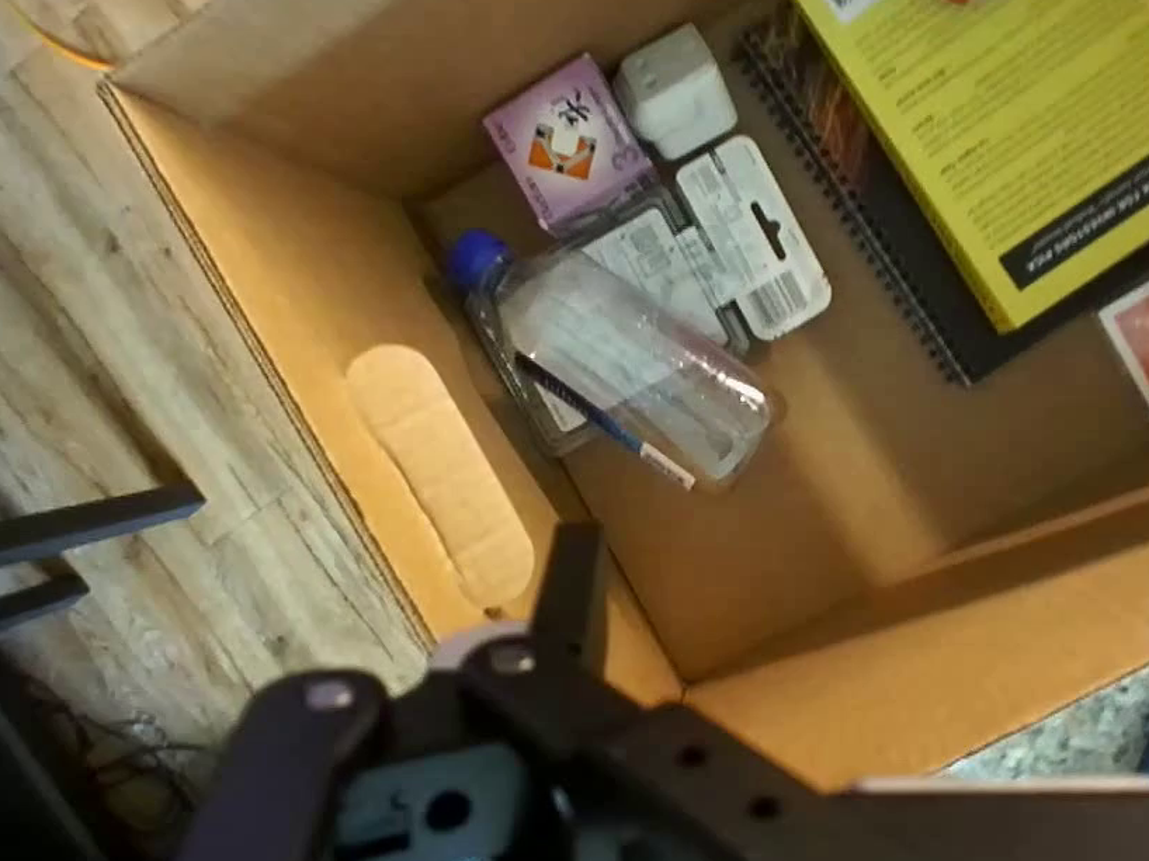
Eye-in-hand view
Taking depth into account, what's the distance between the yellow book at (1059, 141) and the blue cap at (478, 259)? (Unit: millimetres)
Just about 286 millimetres.
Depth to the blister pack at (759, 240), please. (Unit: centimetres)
It's 53.1 centimetres away.
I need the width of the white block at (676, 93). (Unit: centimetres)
5.0 centimetres
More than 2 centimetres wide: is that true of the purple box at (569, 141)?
Yes.
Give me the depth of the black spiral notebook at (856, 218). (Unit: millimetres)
538 millimetres from the camera.
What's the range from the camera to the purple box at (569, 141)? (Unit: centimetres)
Roughly 49.5 centimetres.
